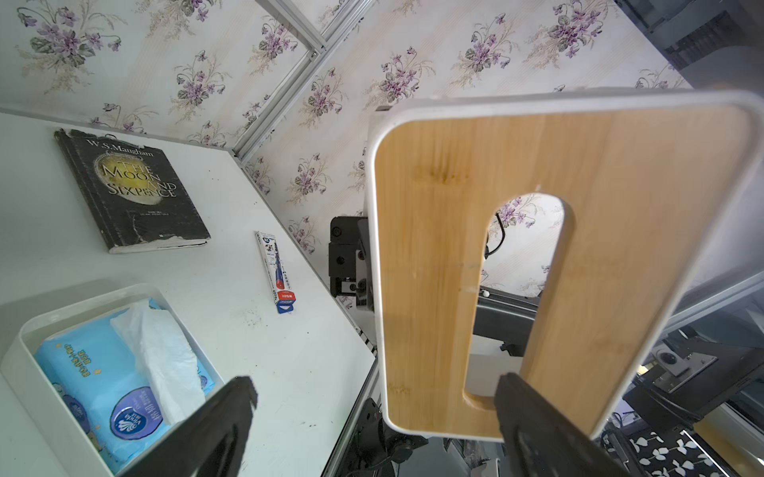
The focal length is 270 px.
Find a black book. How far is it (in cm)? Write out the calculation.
Position in the image: (147, 217)
Edges: (89, 206), (172, 167)
Size in pixels = sqrt((172 - 89)^2 + (206 - 167)^2) = 92 px
Actual size ≈ 16.6 cm
Distance from the camera = focal length * actual size / size in pixels = 270 * 16.6 / 92 = 48.7 cm
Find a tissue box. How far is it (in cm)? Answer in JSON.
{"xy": [59, 428], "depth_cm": 24.6}
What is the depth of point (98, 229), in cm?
39.6
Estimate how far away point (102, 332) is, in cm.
28.4
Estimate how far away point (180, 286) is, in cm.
44.3
